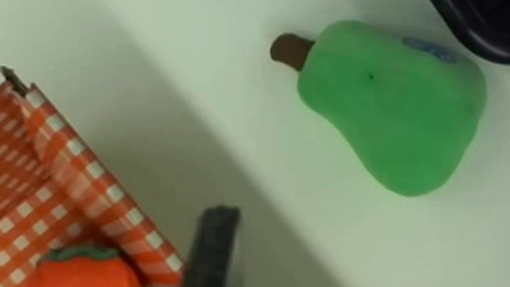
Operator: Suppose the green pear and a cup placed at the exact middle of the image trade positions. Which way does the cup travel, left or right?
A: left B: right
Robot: B
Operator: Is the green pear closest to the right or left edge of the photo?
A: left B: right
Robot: B
